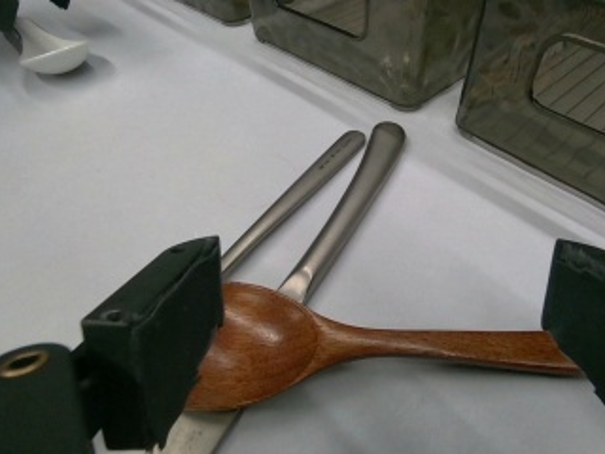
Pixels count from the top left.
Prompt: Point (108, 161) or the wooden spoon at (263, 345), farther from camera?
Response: point (108, 161)

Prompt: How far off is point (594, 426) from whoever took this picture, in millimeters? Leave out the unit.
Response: 113

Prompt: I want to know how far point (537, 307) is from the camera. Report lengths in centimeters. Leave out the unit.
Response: 14.0

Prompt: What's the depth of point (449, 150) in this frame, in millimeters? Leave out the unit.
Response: 203

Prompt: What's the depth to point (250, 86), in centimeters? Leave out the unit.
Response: 26.2

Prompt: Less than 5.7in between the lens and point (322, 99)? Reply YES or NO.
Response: NO

